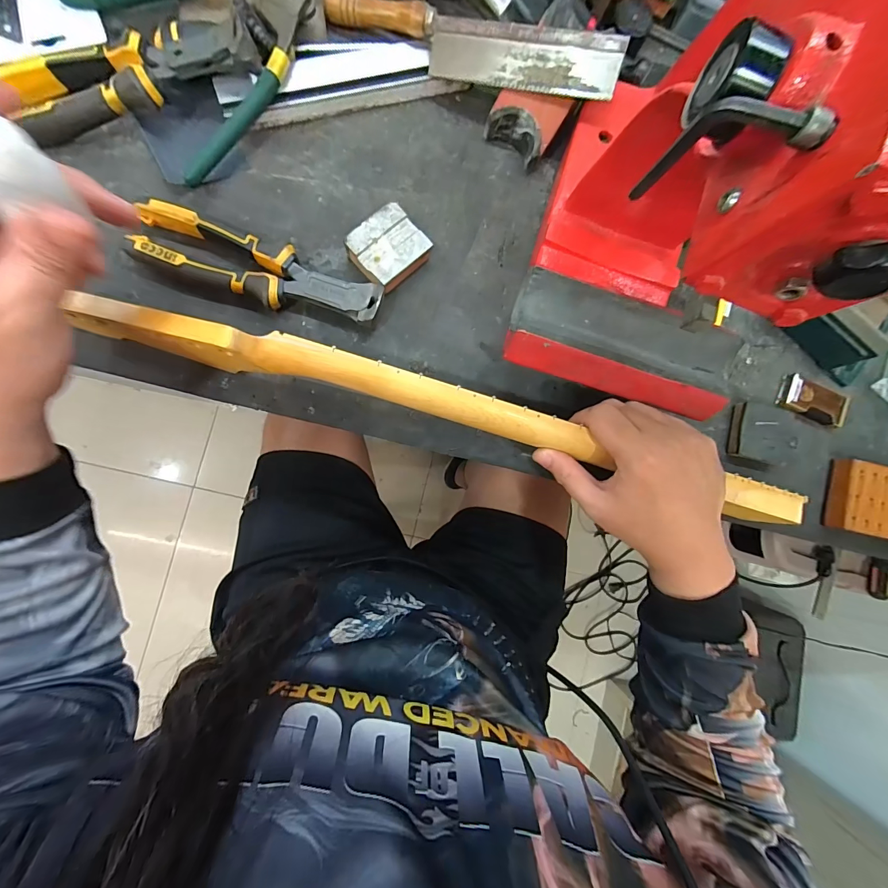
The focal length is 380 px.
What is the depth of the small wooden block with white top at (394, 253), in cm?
34.6
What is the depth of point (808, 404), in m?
0.399
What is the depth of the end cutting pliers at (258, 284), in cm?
33.0
